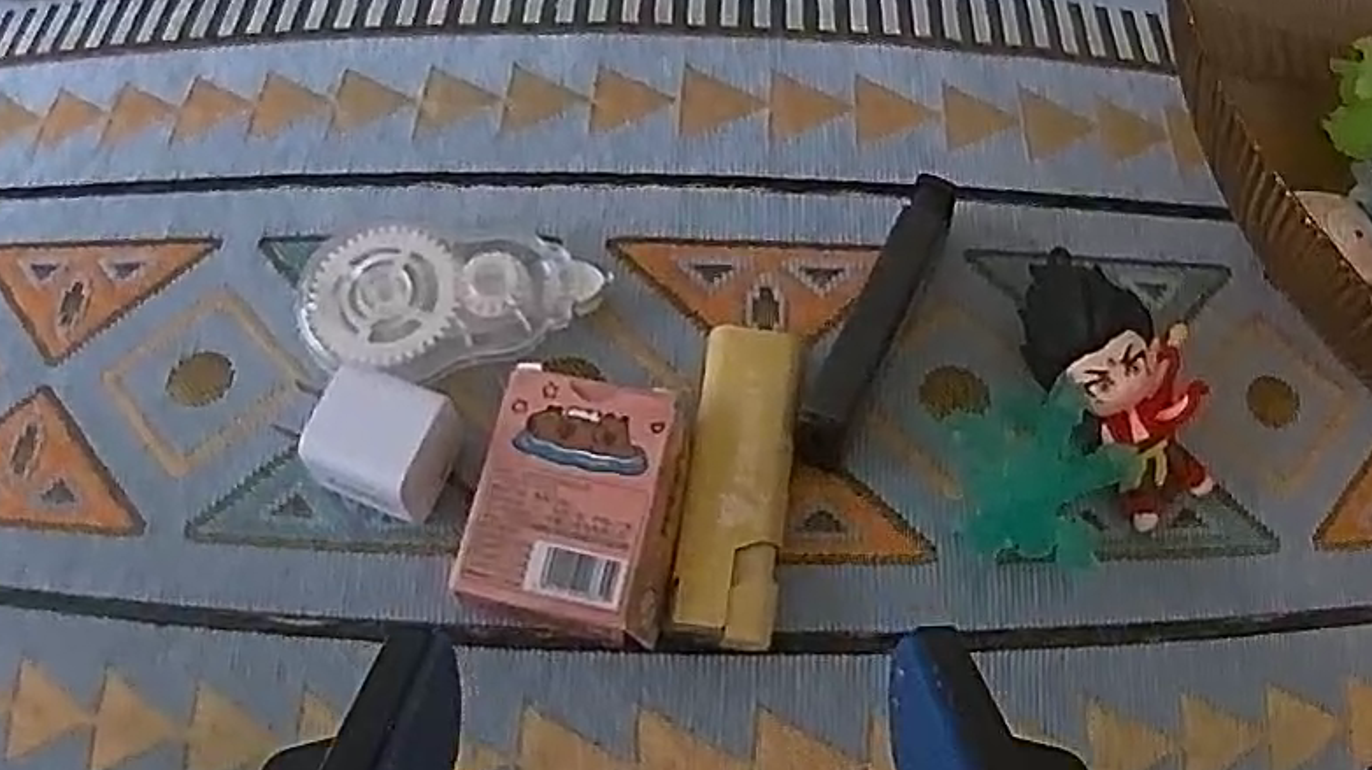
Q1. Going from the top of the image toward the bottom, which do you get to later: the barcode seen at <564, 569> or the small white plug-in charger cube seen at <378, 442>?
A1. the barcode

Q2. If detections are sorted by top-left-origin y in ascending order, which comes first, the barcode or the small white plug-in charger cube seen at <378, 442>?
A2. the small white plug-in charger cube

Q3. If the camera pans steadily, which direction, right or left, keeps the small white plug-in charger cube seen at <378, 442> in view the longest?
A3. left

